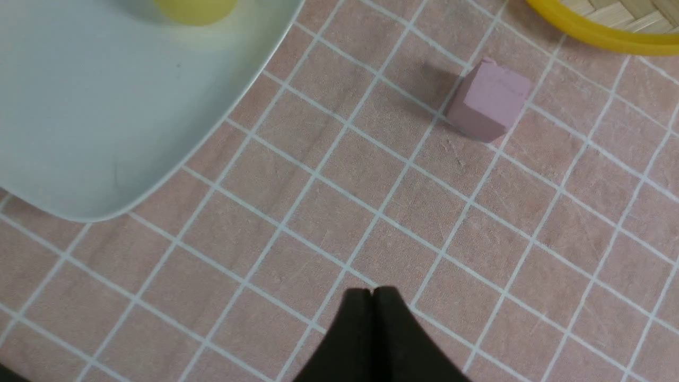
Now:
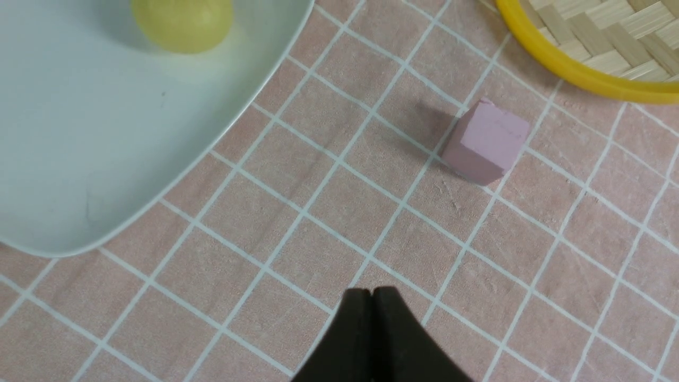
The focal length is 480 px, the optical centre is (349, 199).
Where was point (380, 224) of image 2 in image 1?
[388, 183]
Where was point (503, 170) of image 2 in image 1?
[505, 127]
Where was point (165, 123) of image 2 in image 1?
[181, 93]
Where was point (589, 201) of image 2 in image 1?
[591, 154]
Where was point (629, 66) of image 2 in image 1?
[633, 18]
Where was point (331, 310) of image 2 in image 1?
[343, 265]
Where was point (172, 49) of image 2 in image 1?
[184, 20]
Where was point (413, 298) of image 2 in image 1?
[420, 251]
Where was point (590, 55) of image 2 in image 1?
[593, 8]
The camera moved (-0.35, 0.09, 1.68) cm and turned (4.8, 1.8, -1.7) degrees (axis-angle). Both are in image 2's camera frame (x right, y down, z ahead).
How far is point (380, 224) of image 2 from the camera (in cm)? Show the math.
Same point in image 1: (388, 183)
Lens distortion: small
Corrected for the turn = (388, 183) rotated by (-4.8, -1.8, 1.7) degrees = (373, 224)
Parallax in x = 373 - 380 = -7 px, too small to triangulate
Depth ≈ 29.5 cm
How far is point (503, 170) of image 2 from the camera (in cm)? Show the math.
Same point in image 1: (505, 127)
Lens distortion: small
Corrected for the turn = (505, 127) rotated by (-4.8, -1.8, 1.7) degrees = (489, 173)
Parallax in x = 489 - 503 = -14 px
Pixels from centre = 489 - 349 = 140 px
Depth = (focal length * move right - pixels from centre * move ahead) / parallax = (480 * (-0.35) - 140 * 1.68) / (-14) = (-168 - 235.2) / (-14) = -403.2 / (-14) = 28.8 cm
